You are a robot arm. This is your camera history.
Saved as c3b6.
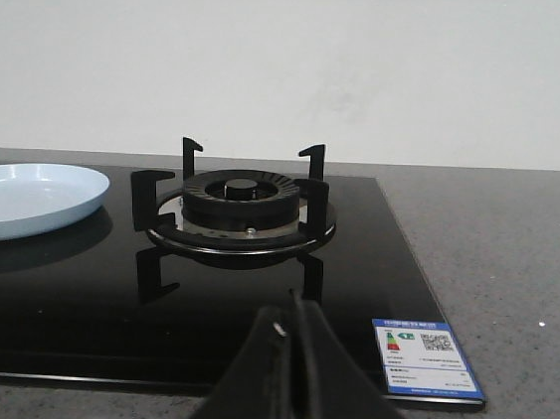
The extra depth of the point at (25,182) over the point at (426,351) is 24.9cm.
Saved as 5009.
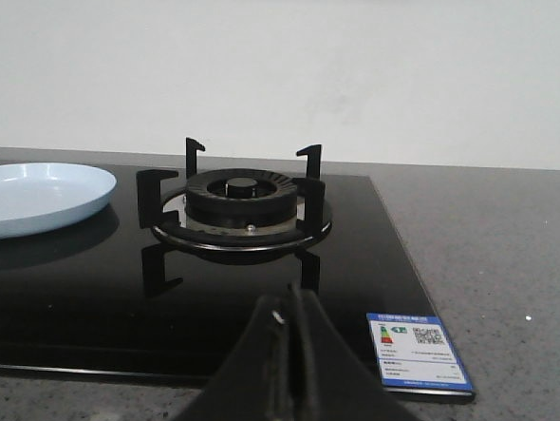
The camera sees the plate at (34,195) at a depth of 48.9cm.
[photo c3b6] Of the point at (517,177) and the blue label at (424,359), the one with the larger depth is the point at (517,177).
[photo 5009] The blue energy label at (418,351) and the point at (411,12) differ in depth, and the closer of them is the blue energy label at (418,351).
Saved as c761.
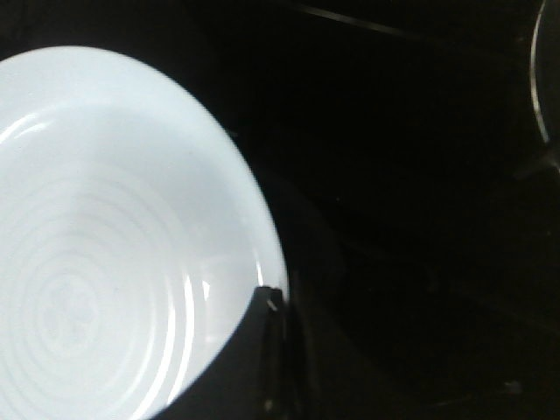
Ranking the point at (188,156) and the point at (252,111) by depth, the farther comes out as the point at (252,111).
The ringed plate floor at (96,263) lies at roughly 13.6cm from the camera.
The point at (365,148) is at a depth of 18.8cm.
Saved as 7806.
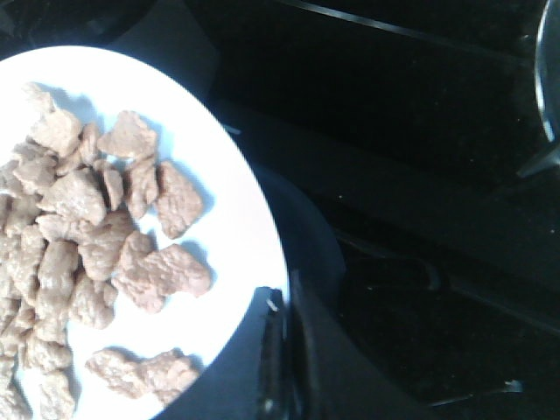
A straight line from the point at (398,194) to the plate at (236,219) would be 8.2cm long.
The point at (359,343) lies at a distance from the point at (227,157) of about 9.6cm.
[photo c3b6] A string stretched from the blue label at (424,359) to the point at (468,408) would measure 3.5cm.
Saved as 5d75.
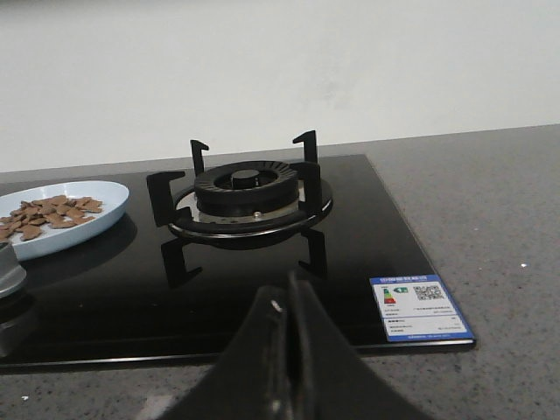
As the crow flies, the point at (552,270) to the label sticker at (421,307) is 11.3cm.
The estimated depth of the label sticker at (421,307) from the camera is 26.4cm.
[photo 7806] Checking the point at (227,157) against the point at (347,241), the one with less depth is the point at (227,157).
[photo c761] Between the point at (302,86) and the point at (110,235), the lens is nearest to the point at (110,235).
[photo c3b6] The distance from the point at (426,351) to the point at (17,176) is 45.4cm.
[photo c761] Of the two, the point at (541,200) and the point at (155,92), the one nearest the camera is the point at (155,92).
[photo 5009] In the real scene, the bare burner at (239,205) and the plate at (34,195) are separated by 23.4cm, point to point.
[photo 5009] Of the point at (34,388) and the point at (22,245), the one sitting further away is the point at (22,245).
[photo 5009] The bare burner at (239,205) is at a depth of 40.9cm.
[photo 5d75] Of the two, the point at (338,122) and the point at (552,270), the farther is the point at (338,122).
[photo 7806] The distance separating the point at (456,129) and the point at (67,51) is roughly 14.9cm.
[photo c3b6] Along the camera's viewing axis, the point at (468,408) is 23.7cm out.
